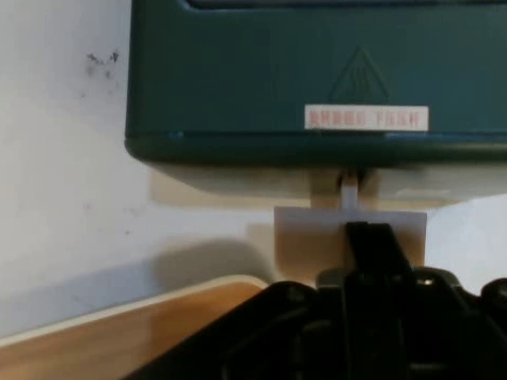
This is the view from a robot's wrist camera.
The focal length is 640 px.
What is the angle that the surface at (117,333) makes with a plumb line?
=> 64 degrees
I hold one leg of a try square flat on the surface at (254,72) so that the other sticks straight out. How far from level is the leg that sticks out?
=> 89 degrees
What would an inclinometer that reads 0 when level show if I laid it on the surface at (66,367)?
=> 3 degrees
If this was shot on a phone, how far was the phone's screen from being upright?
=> 82 degrees
